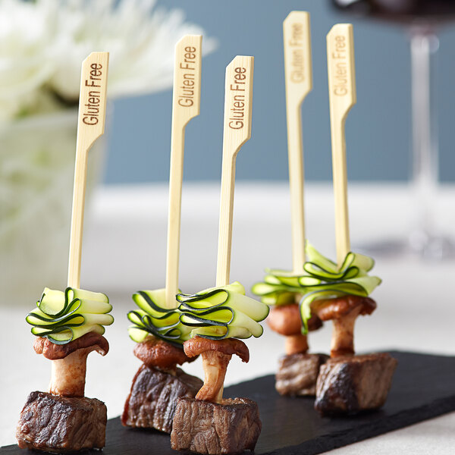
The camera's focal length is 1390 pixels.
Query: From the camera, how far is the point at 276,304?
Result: 49 cm
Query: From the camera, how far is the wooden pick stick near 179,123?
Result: 45 cm
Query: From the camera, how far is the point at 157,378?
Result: 45 cm
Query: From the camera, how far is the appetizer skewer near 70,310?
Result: 43 cm
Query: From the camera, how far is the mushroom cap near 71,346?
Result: 42 cm
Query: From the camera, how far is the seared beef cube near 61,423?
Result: 42 cm
